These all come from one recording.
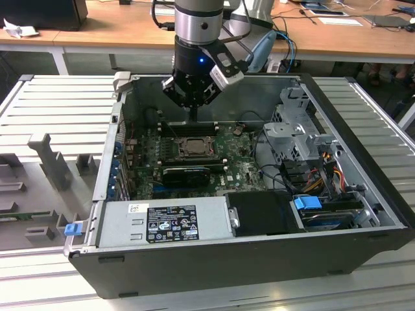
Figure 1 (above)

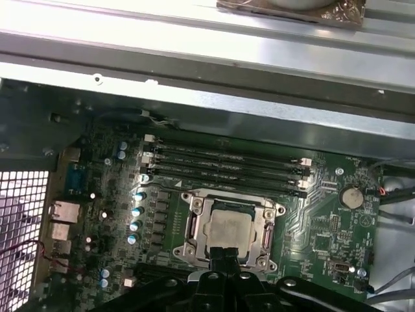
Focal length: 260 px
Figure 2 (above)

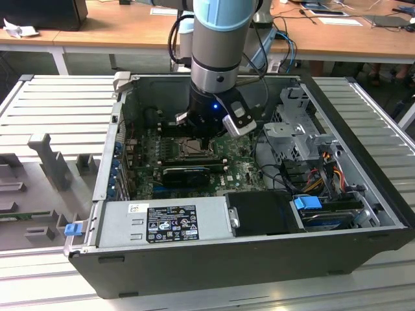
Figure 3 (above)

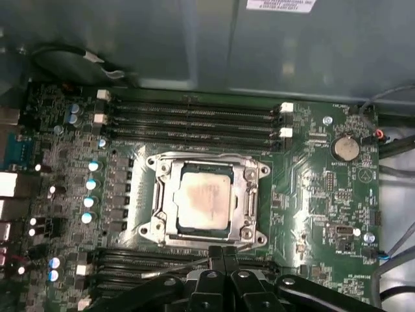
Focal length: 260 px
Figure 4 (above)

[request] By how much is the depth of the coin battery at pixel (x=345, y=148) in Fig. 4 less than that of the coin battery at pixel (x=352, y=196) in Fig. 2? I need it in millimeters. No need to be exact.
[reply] 36 mm.
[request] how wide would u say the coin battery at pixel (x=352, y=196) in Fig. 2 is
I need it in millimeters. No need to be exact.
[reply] 23 mm.
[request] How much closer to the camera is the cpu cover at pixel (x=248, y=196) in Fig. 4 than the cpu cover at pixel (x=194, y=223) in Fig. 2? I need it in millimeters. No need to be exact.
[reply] 44 mm.
